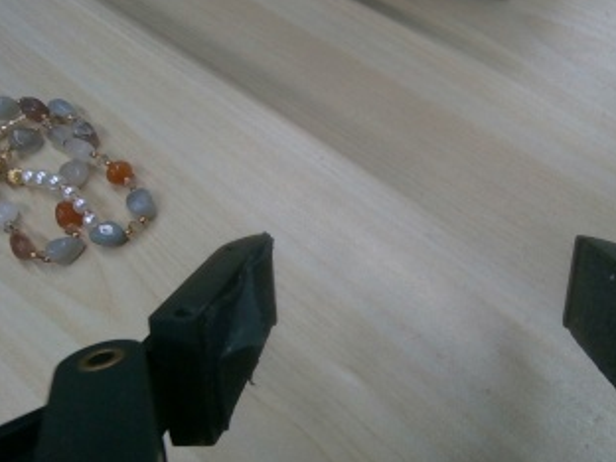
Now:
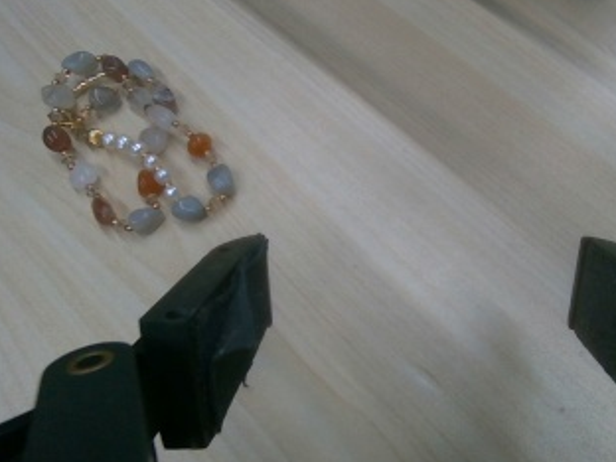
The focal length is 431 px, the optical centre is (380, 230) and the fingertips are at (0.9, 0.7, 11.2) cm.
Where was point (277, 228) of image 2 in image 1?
[199, 244]
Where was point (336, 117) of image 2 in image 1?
[255, 134]
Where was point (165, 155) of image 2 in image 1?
[87, 186]
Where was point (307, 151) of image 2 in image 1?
[227, 168]
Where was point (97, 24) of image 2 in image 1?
[21, 72]
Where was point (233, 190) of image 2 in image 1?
[154, 212]
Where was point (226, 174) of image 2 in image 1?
[145, 197]
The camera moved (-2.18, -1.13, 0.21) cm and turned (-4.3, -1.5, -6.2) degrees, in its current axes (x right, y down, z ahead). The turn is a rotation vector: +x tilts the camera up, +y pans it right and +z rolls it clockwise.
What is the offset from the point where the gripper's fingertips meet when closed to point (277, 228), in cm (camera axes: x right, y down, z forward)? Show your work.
Match in image 1: (199, 244)
Lens distortion: small
With the camera's turn undone = (199, 244) rotated by (4.3, 1.5, 6.2) degrees = (213, 193)
Parallax in x = 213 - 277 = -64 px
Pixels from centre = 213 - 380 = -167 px
Depth = (focal length · move right - pixels from centre · move ahead) / parallax = (431 · (-2.18) - (-167) · 0.21) / (-64) = (-939.58 - (-35.07)) / (-64) = -904.51 / (-64) = 14.1 cm
Right of the camera = (x - centre x) · depth / focal length = (277 - 380) · 14.1 / 431 = -3.4 cm
Down from the camera = (y - centre y) · depth / focal length = (228 - 230) · 14.1 / 431 = -0.1 cm
Offset = (right, down, depth) - fingertips = (-3.4, -0.1, 14.1) - (0.9, 0.7, 11.2) = (-4.3, -0.8, 2.9) cm
Would the fingertips close on that exact spot? no
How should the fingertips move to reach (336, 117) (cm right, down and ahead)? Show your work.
Match in image 1: (255, 134)
Lens distortion: small
With the camera's turn undone = (255, 134) rotated by (4.3, 1.5, 6.2) degrees = (278, 88)
Parallax in x = 278 - 336 = -58 px
Pixels from centre = 278 - 380 = -102 px
Depth = (focal length · move right - pixels from centre · move ahead) / parallax = (431 · (-2.18) - (-102) · 0.21) / (-58) = (-939.58 - (-21.42)) / (-58) = -918.16 / (-58) = 15.8 cm
Right of the camera = (x - centre x) · depth / focal length = (336 - 380) · 15.8 / 431 = -1.6 cm
Down from the camera = (y - centre y) · depth / focal length = (117 - 230) · 15.8 / 431 = -4.1 cm
Offset = (right, down, depth) - fingertips = (-1.6, -4.1, 15.8) - (0.9, 0.7, 11.2) = (-2.5, -4.8, 4.6) cm
Would the fingertips close on that exact spot? no
